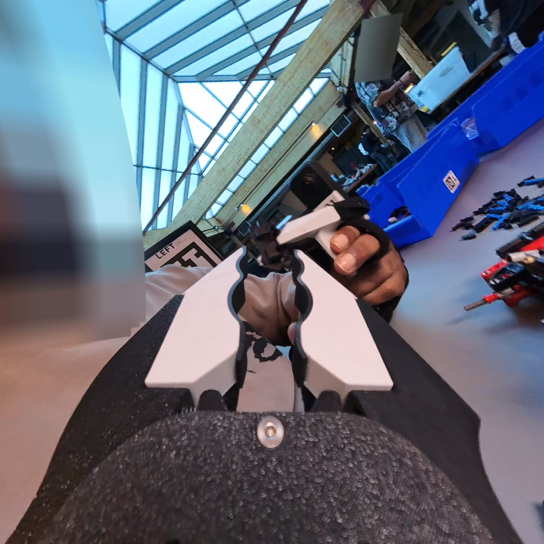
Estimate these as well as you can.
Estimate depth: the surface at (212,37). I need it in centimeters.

456.1 centimeters.

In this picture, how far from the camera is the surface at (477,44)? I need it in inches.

177.7 inches.

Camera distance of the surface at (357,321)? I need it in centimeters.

8.3 centimeters.

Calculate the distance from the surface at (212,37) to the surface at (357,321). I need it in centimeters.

661.0 centimeters.

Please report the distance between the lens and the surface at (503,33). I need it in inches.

67.1 inches.

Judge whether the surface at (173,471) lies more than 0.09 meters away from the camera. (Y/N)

N.

